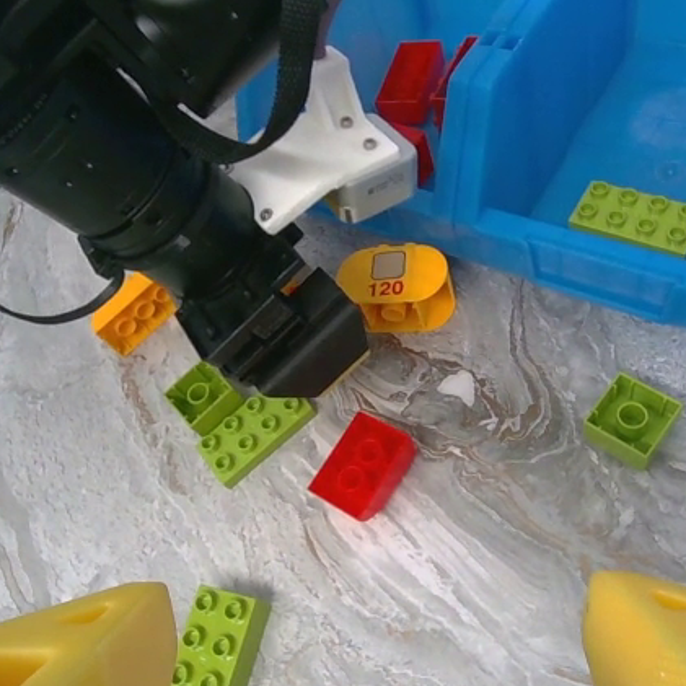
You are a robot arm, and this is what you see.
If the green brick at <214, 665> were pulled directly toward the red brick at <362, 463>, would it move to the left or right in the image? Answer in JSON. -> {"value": "right"}
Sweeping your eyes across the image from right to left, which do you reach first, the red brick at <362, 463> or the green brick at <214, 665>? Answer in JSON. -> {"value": "the red brick"}
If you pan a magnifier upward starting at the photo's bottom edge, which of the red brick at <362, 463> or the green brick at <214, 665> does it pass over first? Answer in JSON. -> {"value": "the green brick"}
